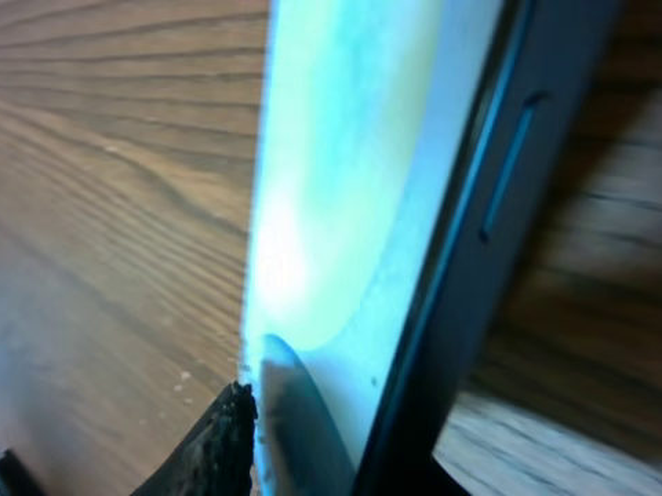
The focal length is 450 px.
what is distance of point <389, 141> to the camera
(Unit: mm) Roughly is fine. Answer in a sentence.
Looking through the camera, point <389, 141> is about 79 mm away.
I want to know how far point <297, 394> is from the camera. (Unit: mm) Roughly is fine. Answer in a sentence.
The camera is separated from point <297, 394> by 96 mm.
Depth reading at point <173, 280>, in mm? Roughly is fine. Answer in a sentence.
Looking through the camera, point <173, 280> is about 154 mm away.
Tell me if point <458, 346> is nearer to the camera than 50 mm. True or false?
false
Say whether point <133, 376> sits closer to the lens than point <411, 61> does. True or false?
false
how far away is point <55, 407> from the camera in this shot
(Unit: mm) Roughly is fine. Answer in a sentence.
The photo places point <55, 407> at a depth of 291 mm.
